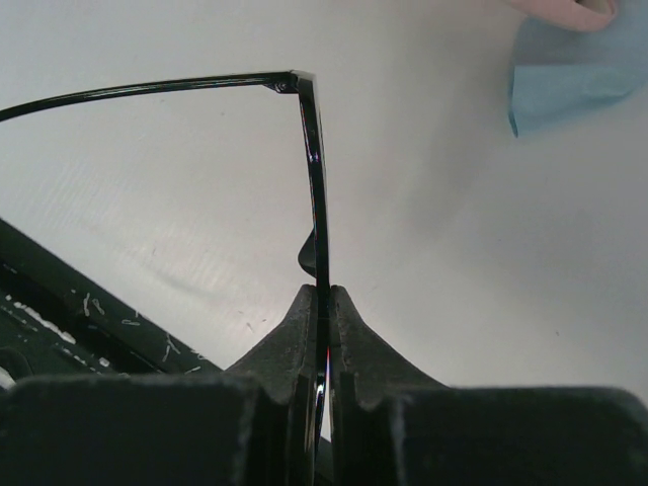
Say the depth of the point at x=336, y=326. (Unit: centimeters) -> 10.4 centimeters
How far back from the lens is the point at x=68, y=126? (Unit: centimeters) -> 26.7 centimeters
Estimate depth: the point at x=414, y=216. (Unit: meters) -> 0.253 meters
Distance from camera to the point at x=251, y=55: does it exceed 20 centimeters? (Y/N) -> Y
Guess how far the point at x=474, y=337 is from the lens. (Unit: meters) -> 0.259 meters
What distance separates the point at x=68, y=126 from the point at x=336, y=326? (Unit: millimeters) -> 246 millimeters
